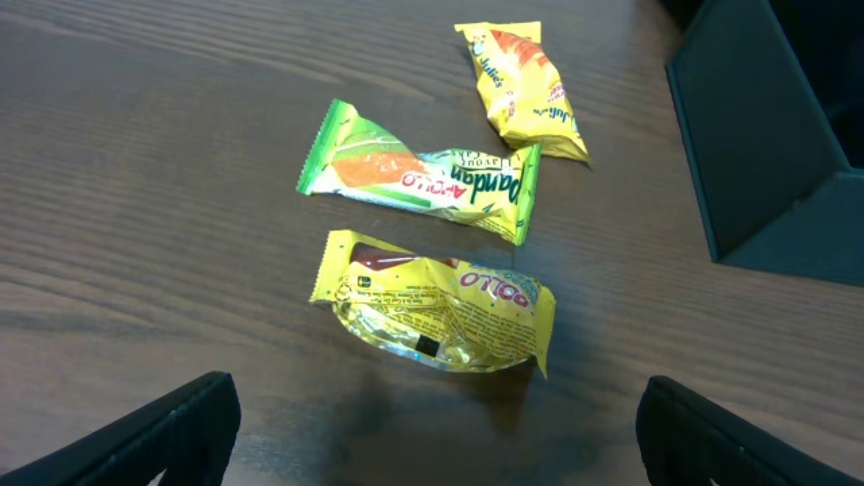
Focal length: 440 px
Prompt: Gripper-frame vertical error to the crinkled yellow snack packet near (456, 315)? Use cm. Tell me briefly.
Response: Move 3.6 cm down.

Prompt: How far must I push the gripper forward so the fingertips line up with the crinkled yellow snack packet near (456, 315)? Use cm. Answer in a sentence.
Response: For the fingertips to be even with the crinkled yellow snack packet near (456, 315), the arm must advance 8.2 cm.

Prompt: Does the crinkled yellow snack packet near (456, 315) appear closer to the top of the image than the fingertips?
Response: Yes.

